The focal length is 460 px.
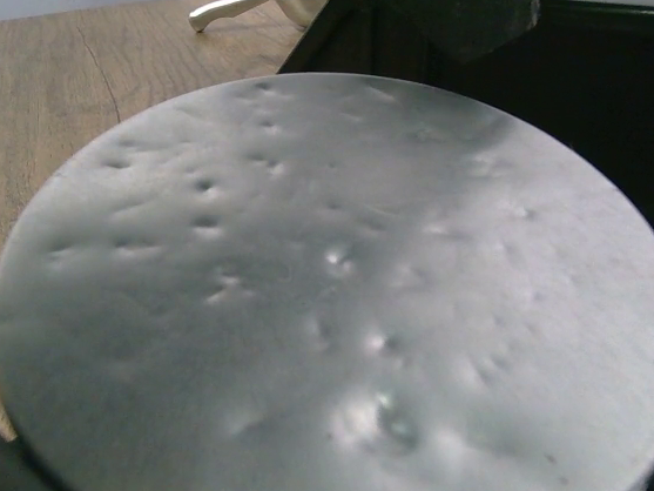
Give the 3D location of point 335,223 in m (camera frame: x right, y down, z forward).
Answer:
(0.001, -0.003, 0.064)

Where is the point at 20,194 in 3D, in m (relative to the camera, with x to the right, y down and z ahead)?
(-0.128, -0.021, 0.188)

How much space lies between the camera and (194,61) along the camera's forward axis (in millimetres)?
298

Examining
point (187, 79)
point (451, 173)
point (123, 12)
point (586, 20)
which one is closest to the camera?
point (451, 173)

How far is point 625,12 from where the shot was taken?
0.297 feet

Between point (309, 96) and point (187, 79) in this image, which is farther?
point (187, 79)

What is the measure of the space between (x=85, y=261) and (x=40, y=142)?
203 mm

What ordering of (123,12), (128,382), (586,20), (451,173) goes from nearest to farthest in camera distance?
(128,382) < (451,173) < (586,20) < (123,12)

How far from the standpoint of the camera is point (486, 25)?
0.081m

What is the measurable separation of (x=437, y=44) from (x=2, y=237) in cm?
16.5

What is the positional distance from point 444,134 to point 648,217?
0.259ft

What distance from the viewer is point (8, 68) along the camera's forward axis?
30.0cm

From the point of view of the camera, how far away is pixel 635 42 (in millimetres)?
94

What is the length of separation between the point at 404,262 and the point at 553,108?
79 millimetres

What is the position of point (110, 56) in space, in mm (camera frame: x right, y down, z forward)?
(-150, -130, 310)

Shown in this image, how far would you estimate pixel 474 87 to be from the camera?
0.118 m

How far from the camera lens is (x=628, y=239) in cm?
6.1

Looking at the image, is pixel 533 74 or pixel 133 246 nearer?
pixel 133 246

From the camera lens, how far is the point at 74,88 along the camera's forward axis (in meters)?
0.271

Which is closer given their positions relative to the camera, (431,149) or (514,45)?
(431,149)

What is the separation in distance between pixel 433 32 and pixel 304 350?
69 mm

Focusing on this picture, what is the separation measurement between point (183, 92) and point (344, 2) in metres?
0.172

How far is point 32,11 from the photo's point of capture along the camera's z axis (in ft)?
1.444
